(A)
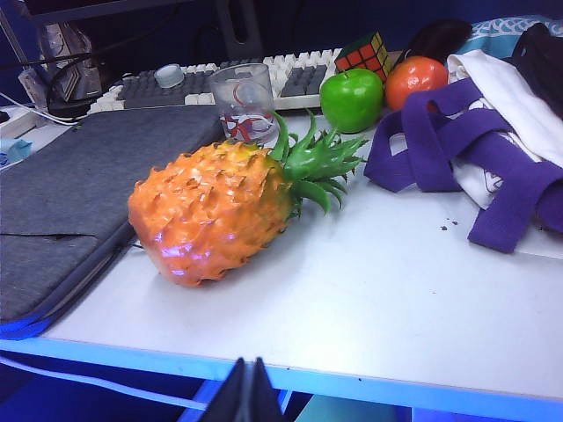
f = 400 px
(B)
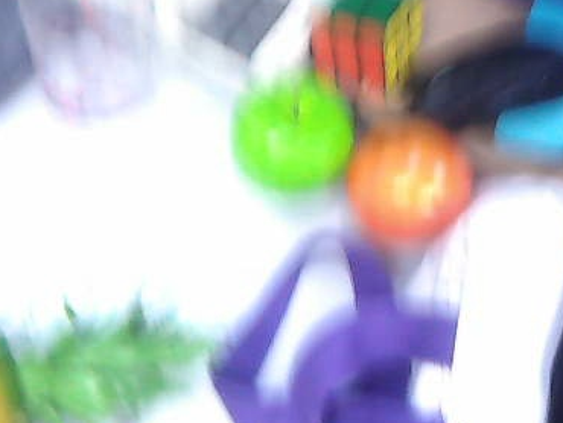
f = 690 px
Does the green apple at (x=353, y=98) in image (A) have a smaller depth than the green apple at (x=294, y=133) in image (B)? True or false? False
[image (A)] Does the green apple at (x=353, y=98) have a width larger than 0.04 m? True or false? True
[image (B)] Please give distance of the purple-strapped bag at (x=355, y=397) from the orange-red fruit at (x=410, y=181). Around 0.128 m
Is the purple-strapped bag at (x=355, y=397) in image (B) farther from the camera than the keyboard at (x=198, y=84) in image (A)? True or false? False
